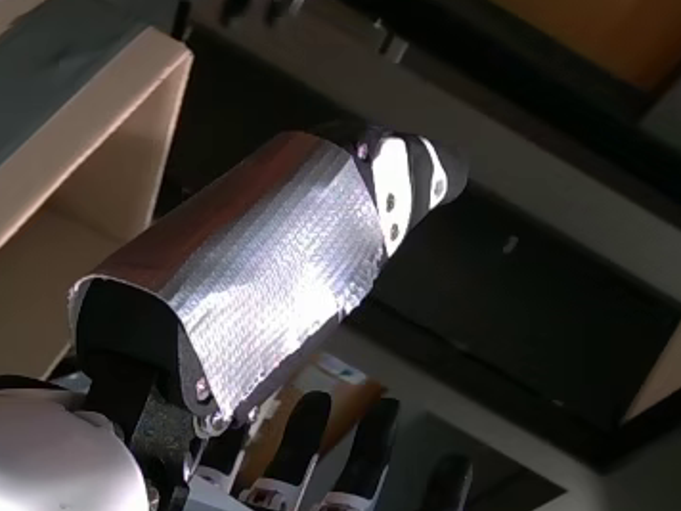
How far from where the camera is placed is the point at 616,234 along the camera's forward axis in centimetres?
209.1

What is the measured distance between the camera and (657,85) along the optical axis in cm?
222.9

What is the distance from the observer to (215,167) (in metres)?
2.779

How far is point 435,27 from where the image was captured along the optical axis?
0.751m

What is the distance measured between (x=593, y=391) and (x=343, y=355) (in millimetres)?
953

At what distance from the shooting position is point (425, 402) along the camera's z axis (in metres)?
2.836

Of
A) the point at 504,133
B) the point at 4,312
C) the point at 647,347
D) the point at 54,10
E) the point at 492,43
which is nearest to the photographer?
the point at 54,10

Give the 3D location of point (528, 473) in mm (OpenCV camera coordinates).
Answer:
(789, 918, 3130)

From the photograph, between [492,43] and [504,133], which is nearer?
[492,43]

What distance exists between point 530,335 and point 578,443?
0.433m

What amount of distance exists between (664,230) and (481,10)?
0.827 metres

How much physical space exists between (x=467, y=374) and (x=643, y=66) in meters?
1.218

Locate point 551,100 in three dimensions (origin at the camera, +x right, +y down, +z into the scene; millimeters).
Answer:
(205, -150, 747)

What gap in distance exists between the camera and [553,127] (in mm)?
758

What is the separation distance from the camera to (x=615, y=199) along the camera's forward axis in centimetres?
202.9

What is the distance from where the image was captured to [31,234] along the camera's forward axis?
0.524 meters

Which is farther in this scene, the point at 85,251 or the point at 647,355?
the point at 647,355

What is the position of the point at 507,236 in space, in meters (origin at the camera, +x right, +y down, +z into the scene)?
(0.585, -0.064, 2.667)

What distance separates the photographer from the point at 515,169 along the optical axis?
2.066 m

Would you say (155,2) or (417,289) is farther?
(417,289)

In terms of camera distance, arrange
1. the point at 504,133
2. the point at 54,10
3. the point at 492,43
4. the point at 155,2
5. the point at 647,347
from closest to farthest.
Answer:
the point at 54,10, the point at 155,2, the point at 492,43, the point at 504,133, the point at 647,347

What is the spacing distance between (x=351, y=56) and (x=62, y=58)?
172.0 centimetres

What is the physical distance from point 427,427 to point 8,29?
308.8 cm
